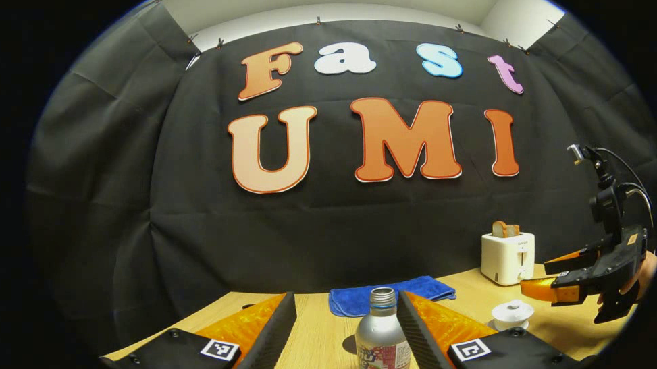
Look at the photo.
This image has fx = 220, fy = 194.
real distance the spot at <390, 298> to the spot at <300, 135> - 56.8cm.
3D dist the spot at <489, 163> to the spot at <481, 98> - 30.7cm.
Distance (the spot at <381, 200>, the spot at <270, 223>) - 34.2cm.
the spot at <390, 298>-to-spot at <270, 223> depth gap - 43.7cm.
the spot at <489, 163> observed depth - 59.7cm.
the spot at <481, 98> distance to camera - 62.1cm.
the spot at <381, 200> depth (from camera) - 61.4cm.
